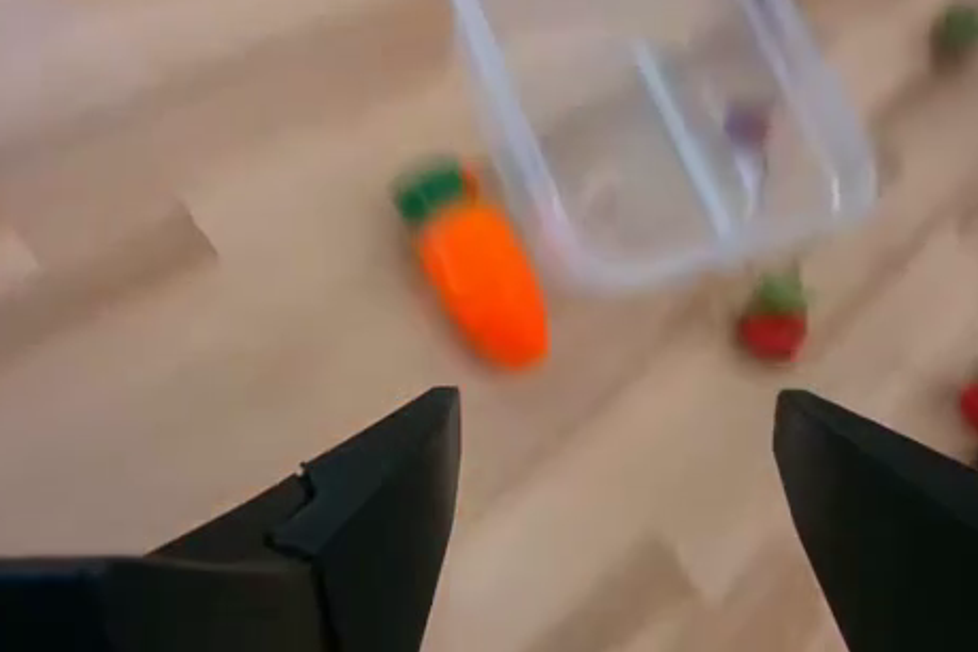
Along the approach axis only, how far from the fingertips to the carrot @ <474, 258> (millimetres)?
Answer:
204 mm.
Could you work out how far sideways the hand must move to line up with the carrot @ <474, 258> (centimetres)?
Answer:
Left by 4.9 cm.
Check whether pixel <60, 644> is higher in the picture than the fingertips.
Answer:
No.
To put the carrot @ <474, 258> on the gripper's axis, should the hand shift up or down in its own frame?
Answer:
Down.
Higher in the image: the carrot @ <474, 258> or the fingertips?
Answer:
The carrot @ <474, 258>.
